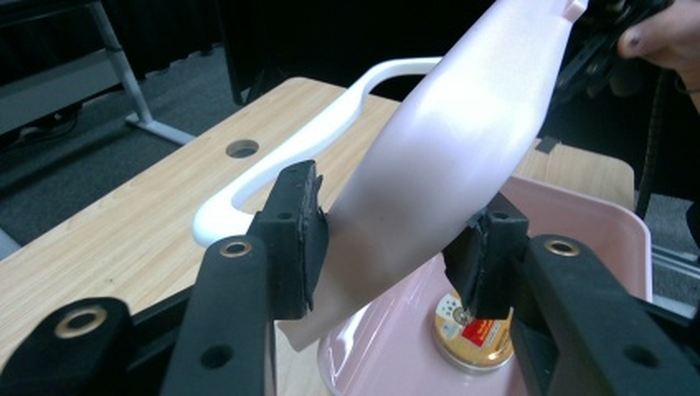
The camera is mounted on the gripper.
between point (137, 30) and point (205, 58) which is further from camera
Point (205, 58) is farther.
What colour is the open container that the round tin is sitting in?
The container is pink.
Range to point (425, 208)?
About 8.6 cm.
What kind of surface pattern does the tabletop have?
The tabletop has a light wood-grain pattern.
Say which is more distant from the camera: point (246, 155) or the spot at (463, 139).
The more distant is point (246, 155).
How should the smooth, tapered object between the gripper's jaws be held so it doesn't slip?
Firmly, without squeezing too hard
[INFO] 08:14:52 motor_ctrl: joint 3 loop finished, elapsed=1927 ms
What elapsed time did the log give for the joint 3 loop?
1927 ms
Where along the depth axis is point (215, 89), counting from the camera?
About 211.5 cm from the camera.
